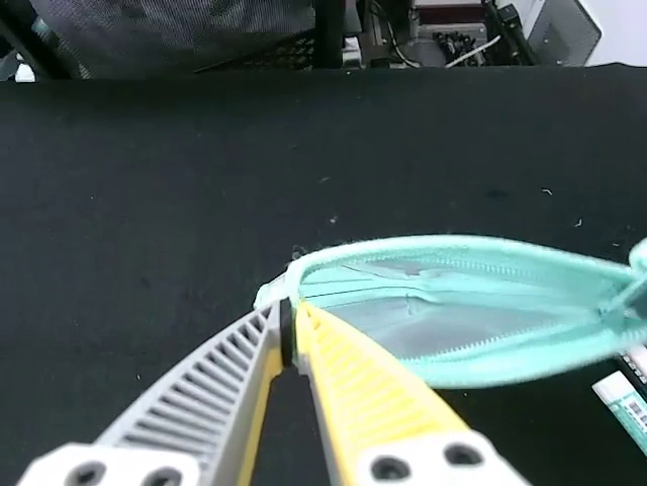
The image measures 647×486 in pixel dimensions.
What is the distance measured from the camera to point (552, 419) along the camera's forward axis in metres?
0.281

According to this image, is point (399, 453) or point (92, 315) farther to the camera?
point (92, 315)

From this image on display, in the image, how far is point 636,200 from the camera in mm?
366

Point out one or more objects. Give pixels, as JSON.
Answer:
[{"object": "pouch", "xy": [455, 315]}]

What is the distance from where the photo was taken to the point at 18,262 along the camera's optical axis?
1.088ft

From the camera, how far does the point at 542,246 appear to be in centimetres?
34.3

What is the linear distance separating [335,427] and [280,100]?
36.6cm

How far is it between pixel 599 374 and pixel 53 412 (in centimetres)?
34.2

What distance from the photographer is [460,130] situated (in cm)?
40.2

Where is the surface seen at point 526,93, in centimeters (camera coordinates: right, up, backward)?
(19.8, 13.2, -42.7)

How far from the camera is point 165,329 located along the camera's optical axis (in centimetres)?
30.5

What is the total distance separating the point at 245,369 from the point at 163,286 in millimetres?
240

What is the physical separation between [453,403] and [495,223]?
14.2cm

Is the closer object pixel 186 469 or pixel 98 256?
pixel 186 469

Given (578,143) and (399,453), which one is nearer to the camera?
(399,453)

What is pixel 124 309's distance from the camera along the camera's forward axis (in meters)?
0.312

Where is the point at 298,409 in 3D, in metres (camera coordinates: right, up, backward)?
(-0.008, -0.105, -0.281)

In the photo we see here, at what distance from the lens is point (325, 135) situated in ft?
1.298
